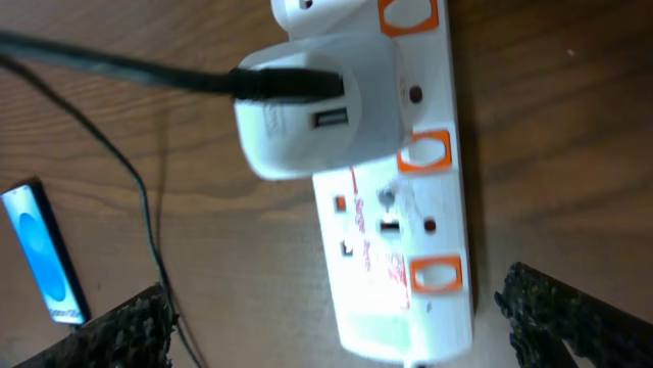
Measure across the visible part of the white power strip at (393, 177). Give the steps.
Real size ≈ 6.4 cm
Edges: (314, 185), (461, 172)
Size in pixels = √((461 − 314)² + (185 − 172)²) = 148 px
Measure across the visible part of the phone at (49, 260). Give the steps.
Real size ≈ 15.7 cm
Edges: (19, 185), (74, 323)
Size in pixels = √((74 − 19)² + (323 − 185)²) = 149 px
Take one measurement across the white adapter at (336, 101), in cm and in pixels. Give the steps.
Real size ≈ 6.5 cm
Edges: (236, 121), (406, 88)
Size in pixels = √((406 − 236)² + (121 − 88)²) = 173 px
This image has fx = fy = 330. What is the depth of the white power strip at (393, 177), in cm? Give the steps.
Distance from the camera = focal length × real size ÷ size in pixels = 330 × 6.4 ÷ 148 = 14.3 cm
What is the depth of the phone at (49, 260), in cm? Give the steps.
Distance from the camera = focal length × real size ÷ size in pixels = 330 × 15.7 ÷ 149 = 34.8 cm
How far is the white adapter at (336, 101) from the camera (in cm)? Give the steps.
Distance from the camera = focal length × real size ÷ size in pixels = 330 × 6.5 ÷ 173 = 12.4 cm
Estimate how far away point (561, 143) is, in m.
0.131
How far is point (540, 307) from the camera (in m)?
0.075
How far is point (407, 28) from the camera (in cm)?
12.5
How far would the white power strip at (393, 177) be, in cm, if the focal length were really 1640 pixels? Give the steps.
Distance from the camera = focal length × real size ÷ size in pixels = 1640 × 6.4 ÷ 148 = 70.9 cm
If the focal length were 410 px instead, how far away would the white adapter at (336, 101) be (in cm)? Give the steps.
Distance from the camera = focal length × real size ÷ size in pixels = 410 × 6.5 ÷ 173 = 15.4 cm
